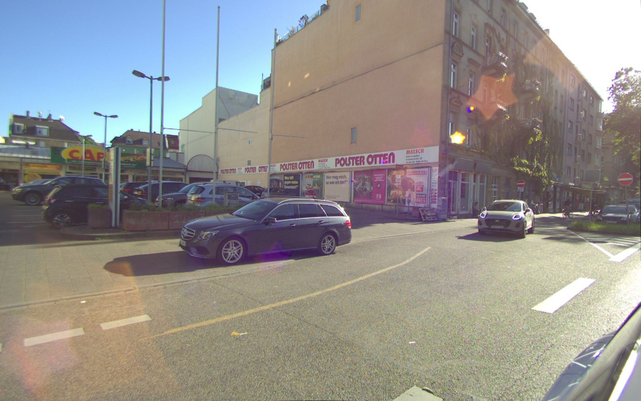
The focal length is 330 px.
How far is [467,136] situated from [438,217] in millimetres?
7014

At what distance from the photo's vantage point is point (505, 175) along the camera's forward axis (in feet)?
93.3

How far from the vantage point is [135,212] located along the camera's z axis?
1002 cm

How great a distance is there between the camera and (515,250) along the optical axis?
32.1 feet

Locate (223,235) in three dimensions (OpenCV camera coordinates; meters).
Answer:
(-2.05, 0.83, 7.34)

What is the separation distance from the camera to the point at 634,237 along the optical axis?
45.0ft

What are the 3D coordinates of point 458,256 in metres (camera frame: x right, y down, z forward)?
(3.74, 1.52, 8.71)

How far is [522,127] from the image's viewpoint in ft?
98.9

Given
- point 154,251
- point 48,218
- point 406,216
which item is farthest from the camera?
point 406,216

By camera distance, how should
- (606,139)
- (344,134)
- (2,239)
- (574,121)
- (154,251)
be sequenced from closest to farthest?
(154,251) → (2,239) → (344,134) → (574,121) → (606,139)

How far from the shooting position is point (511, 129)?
28734mm

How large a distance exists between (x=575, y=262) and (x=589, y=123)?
2079 inches

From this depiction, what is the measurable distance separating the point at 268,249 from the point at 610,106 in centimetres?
5838

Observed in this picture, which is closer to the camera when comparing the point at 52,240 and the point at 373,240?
the point at 52,240

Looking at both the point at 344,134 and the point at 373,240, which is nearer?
the point at 373,240

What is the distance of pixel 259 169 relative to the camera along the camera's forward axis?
44057mm

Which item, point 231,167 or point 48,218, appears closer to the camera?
point 48,218

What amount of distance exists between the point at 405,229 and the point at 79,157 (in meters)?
45.3

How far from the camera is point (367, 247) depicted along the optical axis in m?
10.5

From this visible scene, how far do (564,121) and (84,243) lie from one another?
48841 millimetres

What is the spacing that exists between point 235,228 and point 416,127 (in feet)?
60.5

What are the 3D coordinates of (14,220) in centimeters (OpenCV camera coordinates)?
(-1088, 83, 1196)

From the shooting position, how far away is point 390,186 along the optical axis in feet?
80.5
